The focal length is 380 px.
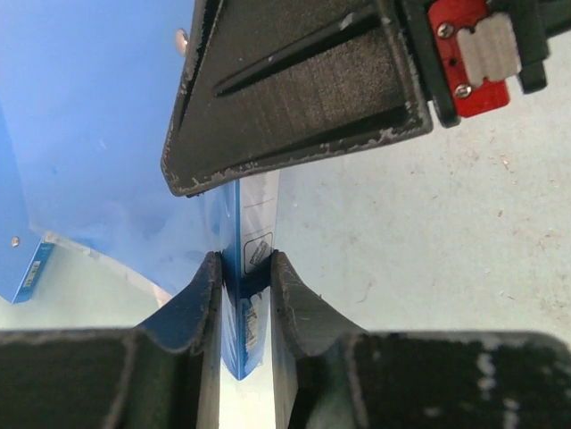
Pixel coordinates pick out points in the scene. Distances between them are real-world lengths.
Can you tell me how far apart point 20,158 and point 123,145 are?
0.305 ft

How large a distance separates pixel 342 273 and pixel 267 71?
16.8 cm

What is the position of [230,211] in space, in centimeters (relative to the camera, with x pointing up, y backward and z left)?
(0.1, -12.5, 1.8)

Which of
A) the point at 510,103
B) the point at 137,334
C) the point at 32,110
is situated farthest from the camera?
the point at 32,110

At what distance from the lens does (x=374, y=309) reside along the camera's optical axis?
23.3 centimetres

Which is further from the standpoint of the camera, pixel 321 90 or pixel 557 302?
pixel 557 302

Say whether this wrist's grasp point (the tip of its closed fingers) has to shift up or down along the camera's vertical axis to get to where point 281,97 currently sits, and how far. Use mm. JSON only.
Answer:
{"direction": "up", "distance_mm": 47}

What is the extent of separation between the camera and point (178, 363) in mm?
43

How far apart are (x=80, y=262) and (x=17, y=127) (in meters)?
0.13

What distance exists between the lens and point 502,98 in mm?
66

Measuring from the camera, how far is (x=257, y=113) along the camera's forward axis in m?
0.10

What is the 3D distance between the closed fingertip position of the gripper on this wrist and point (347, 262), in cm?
10.6

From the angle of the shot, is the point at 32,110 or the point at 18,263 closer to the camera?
the point at 18,263

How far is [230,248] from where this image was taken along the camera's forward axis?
0.422ft

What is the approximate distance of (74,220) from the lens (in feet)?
0.93

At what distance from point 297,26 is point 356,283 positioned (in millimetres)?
179

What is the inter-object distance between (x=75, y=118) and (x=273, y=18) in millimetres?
262

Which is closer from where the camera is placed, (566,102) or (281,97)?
(281,97)

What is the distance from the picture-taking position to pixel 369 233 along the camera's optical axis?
0.24 m

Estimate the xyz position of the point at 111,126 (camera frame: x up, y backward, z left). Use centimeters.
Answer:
(6.8, -28.7, 13.5)

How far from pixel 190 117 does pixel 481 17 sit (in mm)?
74

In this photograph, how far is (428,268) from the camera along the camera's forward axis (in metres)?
0.23

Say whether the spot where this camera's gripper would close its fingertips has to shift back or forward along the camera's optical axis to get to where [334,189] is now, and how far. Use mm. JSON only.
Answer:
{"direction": "forward", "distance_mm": 101}

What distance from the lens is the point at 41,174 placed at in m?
0.29

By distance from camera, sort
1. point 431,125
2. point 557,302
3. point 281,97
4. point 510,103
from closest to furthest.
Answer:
point 431,125 < point 281,97 < point 557,302 < point 510,103

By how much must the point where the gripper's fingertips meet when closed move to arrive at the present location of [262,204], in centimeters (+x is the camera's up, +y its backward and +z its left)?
(2.2, 2.2, -0.5)

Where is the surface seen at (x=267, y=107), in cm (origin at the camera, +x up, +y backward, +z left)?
(2.7, -9.6, 0.5)
